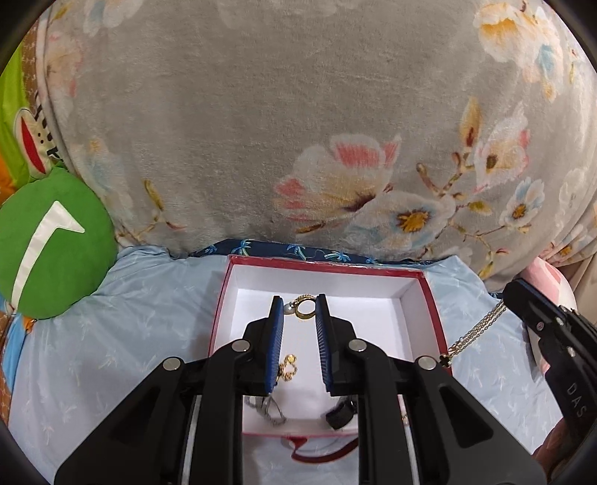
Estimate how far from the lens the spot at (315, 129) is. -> 10.6 in
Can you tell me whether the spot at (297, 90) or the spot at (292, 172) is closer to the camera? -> the spot at (297, 90)
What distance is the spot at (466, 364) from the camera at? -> 13.3 in
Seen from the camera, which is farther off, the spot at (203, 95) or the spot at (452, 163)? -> the spot at (452, 163)
